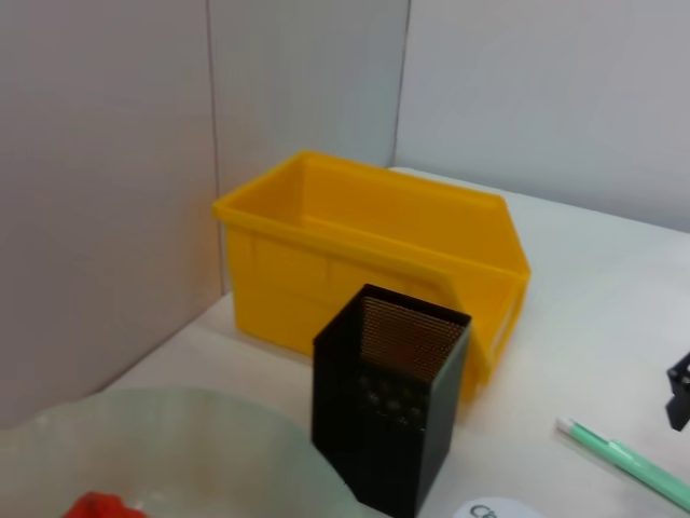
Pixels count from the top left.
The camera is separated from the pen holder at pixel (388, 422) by 0.362 metres.
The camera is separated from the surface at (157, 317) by 0.512 metres.
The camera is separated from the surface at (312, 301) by 0.486 metres.
